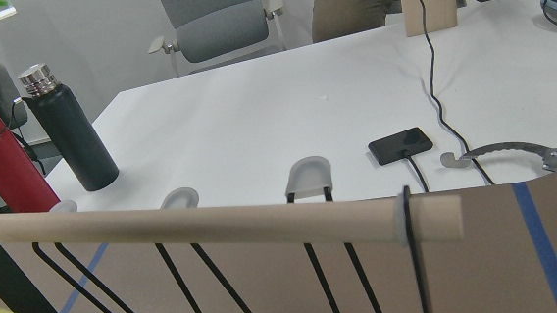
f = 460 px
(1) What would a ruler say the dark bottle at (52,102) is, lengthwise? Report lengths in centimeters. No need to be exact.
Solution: roughly 23 cm
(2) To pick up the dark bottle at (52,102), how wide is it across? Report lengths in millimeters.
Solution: roughly 69 mm
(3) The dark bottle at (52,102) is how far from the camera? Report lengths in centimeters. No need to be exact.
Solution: roughly 73 cm
